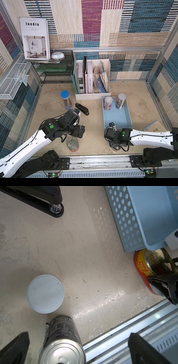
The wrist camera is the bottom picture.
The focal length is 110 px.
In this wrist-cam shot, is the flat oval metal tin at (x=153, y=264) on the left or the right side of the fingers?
Easy: right.
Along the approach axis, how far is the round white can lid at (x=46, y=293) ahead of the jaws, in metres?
0.094m from the fingertips.
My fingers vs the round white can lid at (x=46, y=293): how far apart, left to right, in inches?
Just about 2.4in to the left.
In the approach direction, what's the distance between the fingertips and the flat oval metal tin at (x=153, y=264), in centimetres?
Something like 18.7cm.
